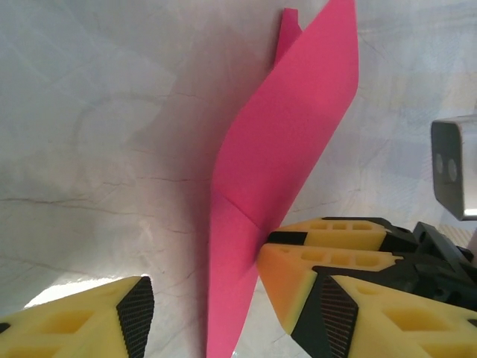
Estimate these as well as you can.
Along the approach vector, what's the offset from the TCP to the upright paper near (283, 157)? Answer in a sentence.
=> Projected onto the approach axis, the distance from the fingertips to the upright paper near (283, 157) comes to 7.2 cm.
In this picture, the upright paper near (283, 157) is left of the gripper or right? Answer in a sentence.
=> For alignment with the upright paper near (283, 157), the direction of travel is right.
